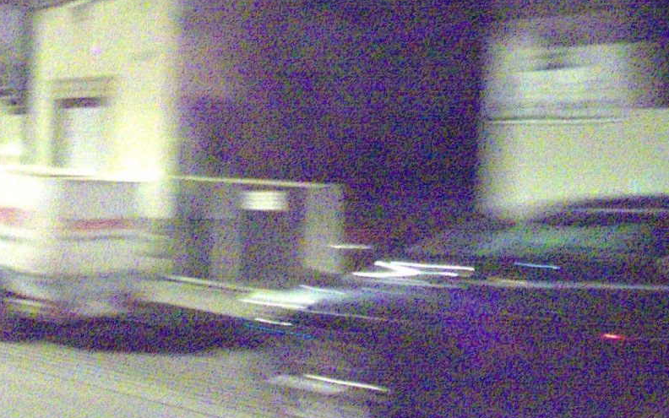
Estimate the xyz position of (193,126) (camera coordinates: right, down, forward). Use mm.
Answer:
(-2008, -1148, 11816)

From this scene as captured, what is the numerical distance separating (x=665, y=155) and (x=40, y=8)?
947 cm

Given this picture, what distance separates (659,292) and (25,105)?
37.1ft

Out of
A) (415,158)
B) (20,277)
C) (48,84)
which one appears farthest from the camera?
(415,158)

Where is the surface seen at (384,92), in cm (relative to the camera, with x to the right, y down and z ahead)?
(93, -220, 1656)

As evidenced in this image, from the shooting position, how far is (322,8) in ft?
45.3

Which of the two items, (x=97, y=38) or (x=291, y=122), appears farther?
(x=291, y=122)

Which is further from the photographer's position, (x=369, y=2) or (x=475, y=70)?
(x=475, y=70)

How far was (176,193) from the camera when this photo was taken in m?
11.5

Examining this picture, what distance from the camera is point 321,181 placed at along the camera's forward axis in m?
14.6

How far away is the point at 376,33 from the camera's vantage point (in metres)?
15.8

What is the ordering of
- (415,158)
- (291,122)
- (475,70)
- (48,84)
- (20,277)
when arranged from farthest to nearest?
(475,70), (415,158), (291,122), (48,84), (20,277)

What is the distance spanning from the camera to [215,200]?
1229 centimetres

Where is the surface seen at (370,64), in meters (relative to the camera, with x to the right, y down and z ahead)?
(0.63, -2.62, 15.72)

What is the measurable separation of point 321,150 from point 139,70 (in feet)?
12.9

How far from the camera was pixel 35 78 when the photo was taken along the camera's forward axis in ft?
42.9

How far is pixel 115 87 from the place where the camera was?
12033mm

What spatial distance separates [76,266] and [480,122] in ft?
44.9

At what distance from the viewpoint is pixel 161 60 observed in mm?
11487

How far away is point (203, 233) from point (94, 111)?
2.64 metres

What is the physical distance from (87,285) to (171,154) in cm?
409

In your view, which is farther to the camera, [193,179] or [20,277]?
[193,179]

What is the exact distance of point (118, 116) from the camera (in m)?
11.9
